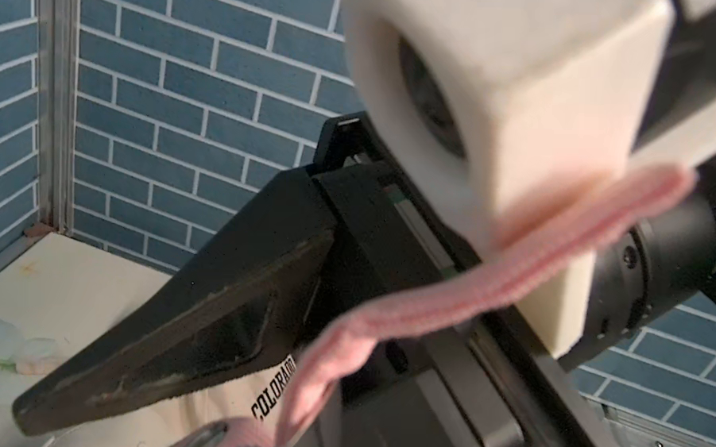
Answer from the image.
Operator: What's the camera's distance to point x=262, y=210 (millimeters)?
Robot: 129
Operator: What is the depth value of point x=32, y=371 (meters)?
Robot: 0.509
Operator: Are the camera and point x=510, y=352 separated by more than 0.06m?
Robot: yep
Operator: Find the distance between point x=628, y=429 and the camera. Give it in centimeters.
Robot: 74.0
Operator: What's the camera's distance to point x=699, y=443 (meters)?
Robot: 0.760
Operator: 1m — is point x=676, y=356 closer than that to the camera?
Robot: yep
